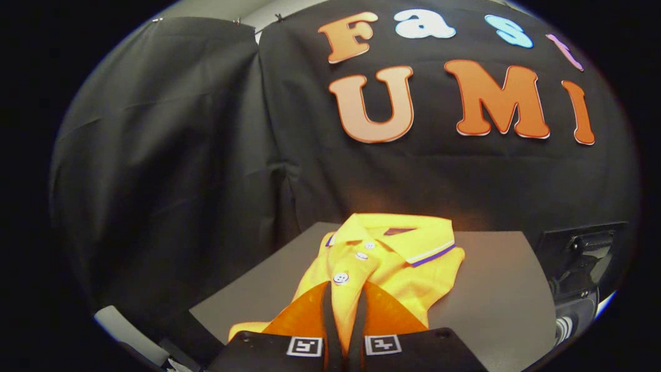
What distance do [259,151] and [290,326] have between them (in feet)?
2.387

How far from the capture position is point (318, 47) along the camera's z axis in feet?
2.193

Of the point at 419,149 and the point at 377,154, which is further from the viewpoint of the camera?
the point at 377,154

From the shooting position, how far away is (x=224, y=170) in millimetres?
602

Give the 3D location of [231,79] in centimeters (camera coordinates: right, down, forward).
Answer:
(-36.8, -45.1, 56.5)

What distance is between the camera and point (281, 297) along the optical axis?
0.756 feet

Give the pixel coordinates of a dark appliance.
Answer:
(580, 262)

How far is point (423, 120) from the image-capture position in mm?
602

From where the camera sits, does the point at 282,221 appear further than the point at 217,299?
Yes

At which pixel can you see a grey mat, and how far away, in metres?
(496, 299), 0.125 metres

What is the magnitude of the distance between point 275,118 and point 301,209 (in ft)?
1.530

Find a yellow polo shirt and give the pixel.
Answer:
(405,262)

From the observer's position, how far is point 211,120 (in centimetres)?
53.8

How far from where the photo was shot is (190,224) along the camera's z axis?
49.2 cm

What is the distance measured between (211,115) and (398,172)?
2.285 ft

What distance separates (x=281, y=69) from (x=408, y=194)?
79.4cm

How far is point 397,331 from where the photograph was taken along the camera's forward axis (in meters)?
0.063

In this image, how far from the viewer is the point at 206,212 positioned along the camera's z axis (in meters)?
0.542

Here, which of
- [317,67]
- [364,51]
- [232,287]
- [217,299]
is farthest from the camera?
[317,67]

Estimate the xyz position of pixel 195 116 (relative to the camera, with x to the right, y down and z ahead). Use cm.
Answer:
(-42.3, -25.2, 48.2)
